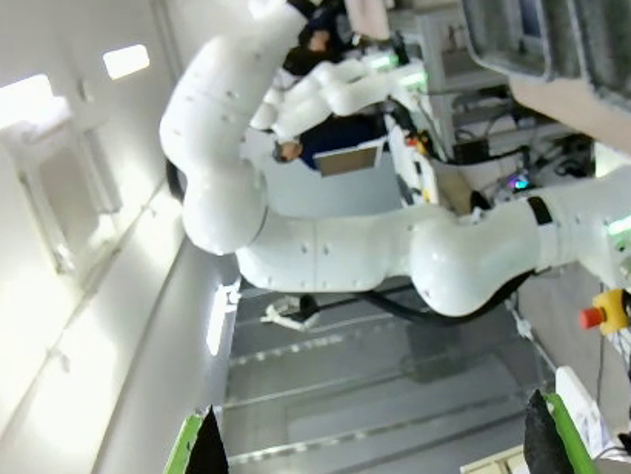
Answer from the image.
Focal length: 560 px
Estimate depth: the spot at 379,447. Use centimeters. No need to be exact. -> 367cm.
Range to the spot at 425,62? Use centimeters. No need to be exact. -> 207cm.
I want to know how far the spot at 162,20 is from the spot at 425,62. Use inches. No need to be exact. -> 153in.
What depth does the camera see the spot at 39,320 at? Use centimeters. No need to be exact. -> 222cm.
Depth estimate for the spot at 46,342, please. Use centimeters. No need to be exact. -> 223cm.
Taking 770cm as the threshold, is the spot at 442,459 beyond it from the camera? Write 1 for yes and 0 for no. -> 0
